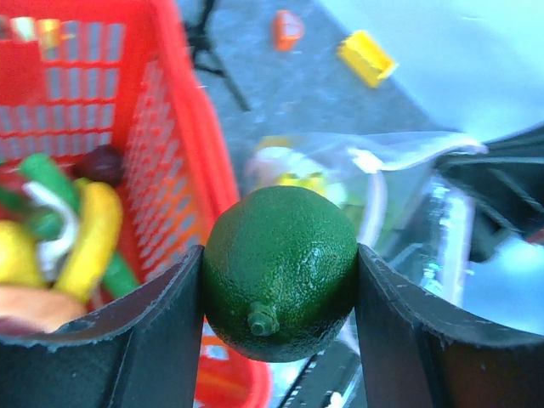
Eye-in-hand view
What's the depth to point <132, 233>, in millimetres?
427 millimetres.

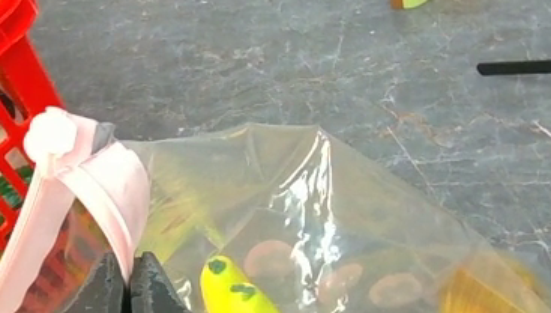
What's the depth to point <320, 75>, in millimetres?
522 millimetres.

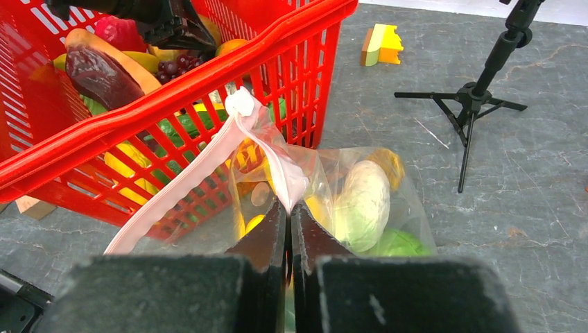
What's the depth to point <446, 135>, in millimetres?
438 millimetres.

